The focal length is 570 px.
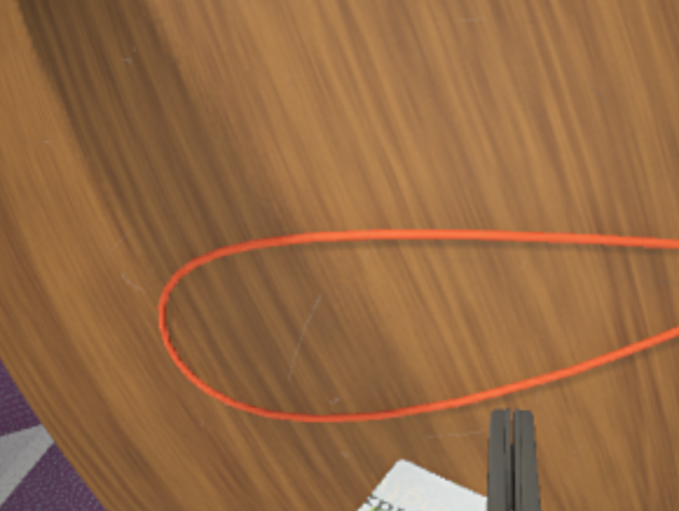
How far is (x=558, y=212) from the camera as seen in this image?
0.634 feet

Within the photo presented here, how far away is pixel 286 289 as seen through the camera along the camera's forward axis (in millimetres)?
231

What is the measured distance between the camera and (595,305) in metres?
0.202

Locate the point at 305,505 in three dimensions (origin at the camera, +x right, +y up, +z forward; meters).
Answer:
(-0.023, -0.129, 0.278)

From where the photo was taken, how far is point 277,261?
22.8 cm

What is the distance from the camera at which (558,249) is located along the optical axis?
0.650 ft

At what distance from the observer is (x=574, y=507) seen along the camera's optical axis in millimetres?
242

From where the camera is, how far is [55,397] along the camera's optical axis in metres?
0.296

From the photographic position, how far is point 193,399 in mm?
267

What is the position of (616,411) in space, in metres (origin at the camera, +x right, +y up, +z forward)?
(0.118, -0.069, 0.217)

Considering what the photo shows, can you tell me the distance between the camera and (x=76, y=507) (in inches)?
63.21

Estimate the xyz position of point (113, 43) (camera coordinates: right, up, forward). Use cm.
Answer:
(-9.7, 8.4, 21.2)
